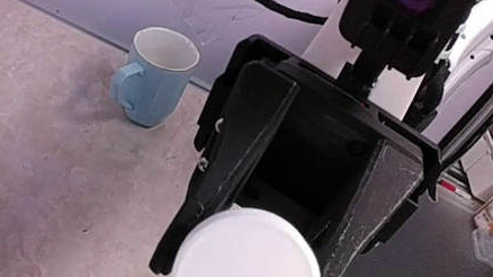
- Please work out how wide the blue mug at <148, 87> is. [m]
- 0.075 m or so.
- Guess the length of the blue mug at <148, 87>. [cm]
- It measures roughly 12.6 cm.
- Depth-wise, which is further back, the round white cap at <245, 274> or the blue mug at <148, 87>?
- The blue mug.
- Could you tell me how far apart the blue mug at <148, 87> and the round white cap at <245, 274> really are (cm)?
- That's roughly 40.7 cm.
